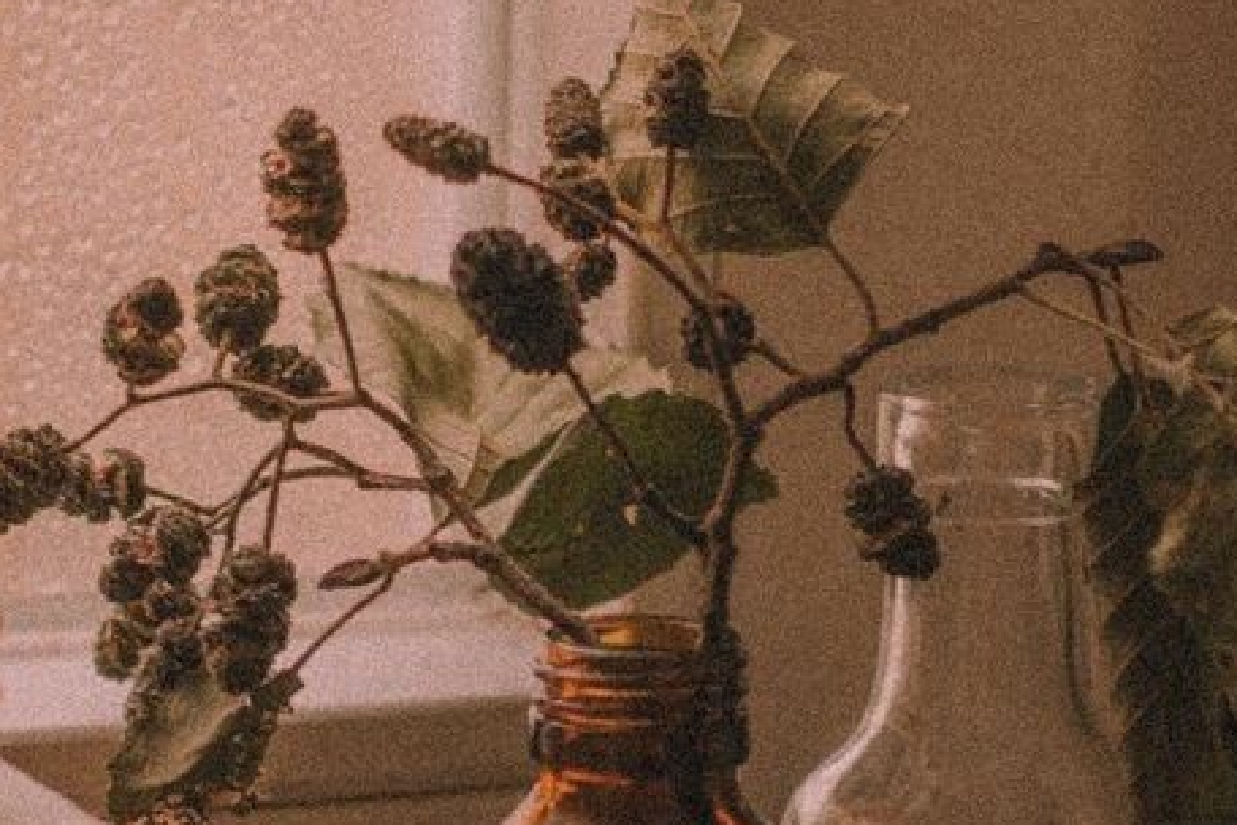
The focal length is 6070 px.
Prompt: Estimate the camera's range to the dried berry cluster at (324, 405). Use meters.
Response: around 0.958 meters

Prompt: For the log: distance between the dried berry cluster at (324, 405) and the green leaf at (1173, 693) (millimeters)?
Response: around 149 millimeters

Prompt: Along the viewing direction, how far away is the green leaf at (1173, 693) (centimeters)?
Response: around 99.4 centimeters

